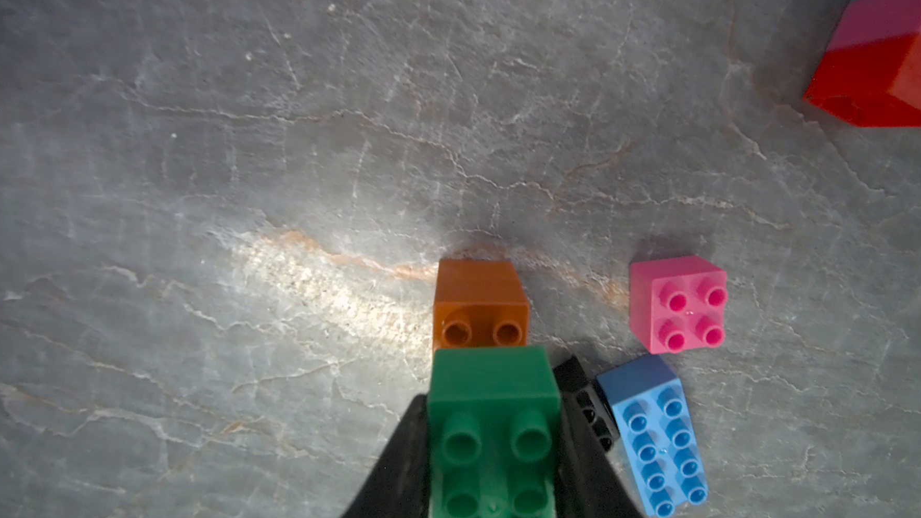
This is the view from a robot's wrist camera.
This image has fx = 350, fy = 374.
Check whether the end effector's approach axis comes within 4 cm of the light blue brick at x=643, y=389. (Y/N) N
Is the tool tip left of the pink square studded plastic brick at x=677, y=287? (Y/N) Y
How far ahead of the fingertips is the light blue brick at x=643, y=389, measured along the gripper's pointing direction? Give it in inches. 1.7 in
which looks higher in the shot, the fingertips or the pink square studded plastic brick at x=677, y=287 the pink square studded plastic brick at x=677, y=287
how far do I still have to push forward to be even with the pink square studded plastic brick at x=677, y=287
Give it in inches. 2.1 in
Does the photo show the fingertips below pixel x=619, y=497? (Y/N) N
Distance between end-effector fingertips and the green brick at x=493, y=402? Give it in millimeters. 19 mm
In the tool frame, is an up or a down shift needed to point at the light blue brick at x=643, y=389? down
